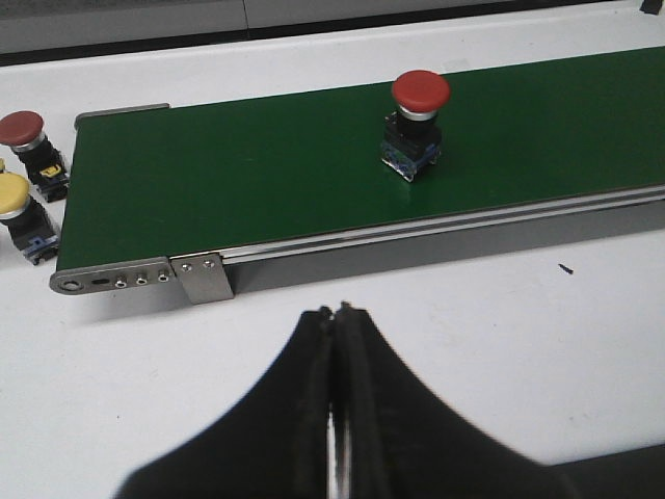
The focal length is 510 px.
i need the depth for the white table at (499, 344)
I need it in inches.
roughly 15.7 inches
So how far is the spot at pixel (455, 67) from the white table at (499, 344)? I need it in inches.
roughly 13.0 inches
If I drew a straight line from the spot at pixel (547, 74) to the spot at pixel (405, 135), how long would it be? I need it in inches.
roughly 7.3 inches
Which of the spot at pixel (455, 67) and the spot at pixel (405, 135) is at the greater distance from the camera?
the spot at pixel (455, 67)
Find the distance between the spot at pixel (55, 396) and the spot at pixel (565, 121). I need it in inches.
roughly 17.8 inches
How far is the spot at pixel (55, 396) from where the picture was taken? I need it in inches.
roughly 14.8 inches
